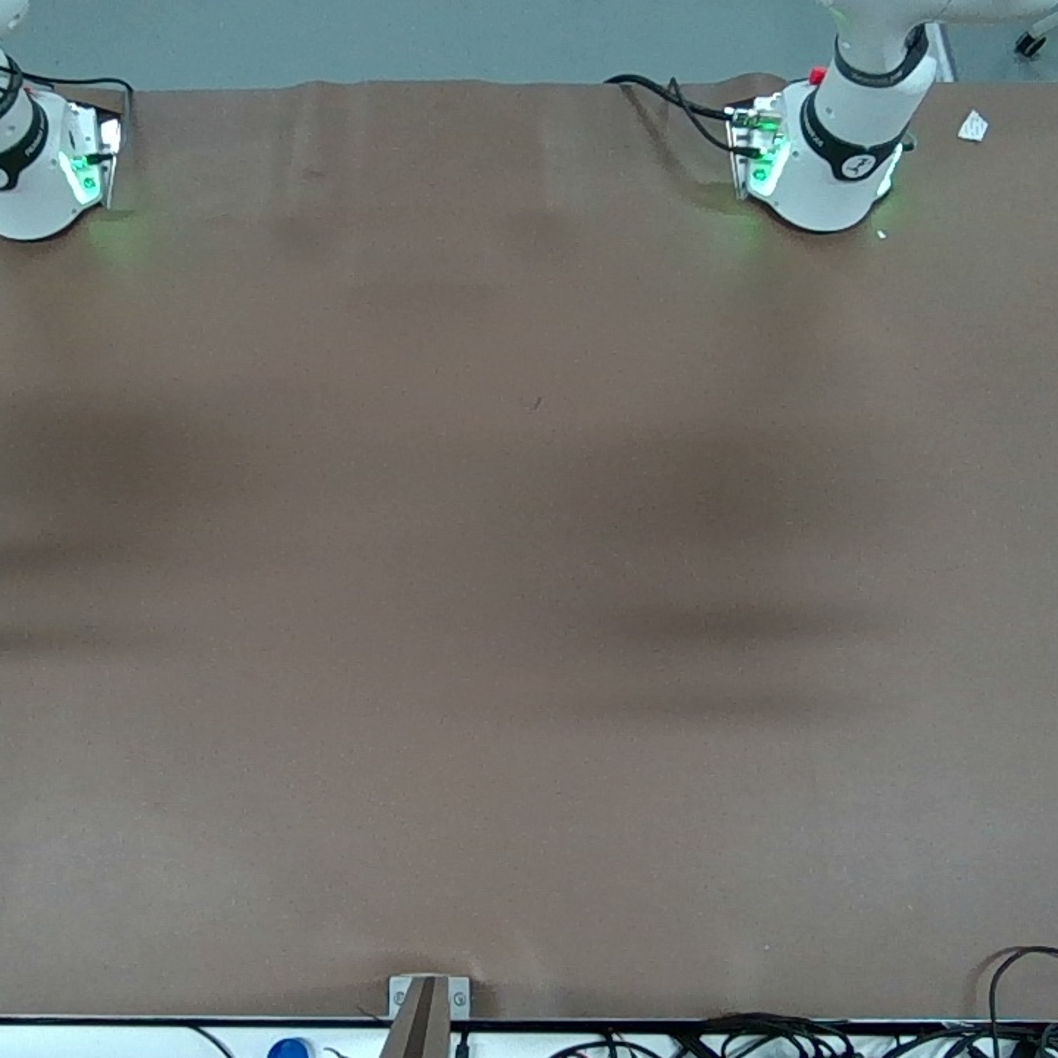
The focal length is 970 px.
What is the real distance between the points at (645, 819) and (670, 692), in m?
0.139
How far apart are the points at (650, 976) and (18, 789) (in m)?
0.688
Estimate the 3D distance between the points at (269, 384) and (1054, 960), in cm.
105.3
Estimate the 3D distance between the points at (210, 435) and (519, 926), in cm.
66.4
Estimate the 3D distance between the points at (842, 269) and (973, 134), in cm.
30.5
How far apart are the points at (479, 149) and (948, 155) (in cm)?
63.6
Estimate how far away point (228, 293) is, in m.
1.259
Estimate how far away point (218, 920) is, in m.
0.995
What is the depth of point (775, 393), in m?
1.193
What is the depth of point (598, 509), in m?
1.139
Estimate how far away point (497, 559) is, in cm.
112.2
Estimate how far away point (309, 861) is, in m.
1.011
